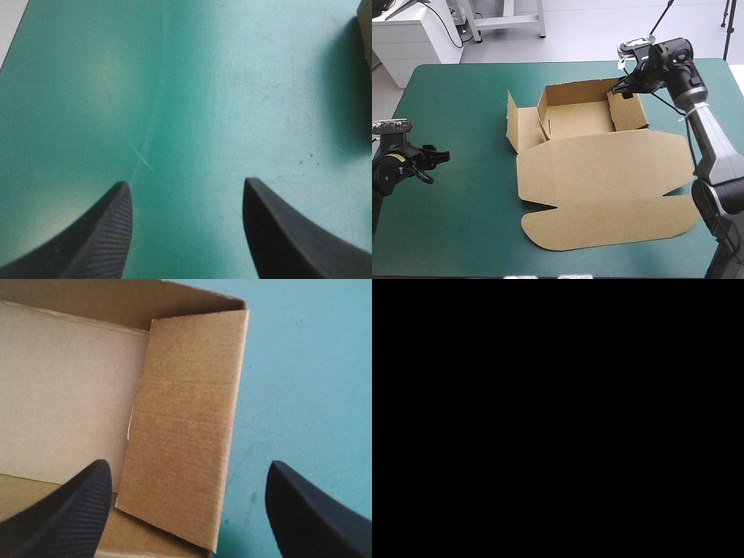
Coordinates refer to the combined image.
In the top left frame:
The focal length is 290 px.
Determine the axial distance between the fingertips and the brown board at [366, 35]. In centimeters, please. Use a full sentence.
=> Projected onto the approach axis, the distance from the fingertips to the brown board at [366, 35] comes to 24.5cm.
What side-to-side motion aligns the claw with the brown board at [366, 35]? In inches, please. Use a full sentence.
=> The off-center distance of the brown board at [366, 35] from the gripper centerline is 8.3in right.
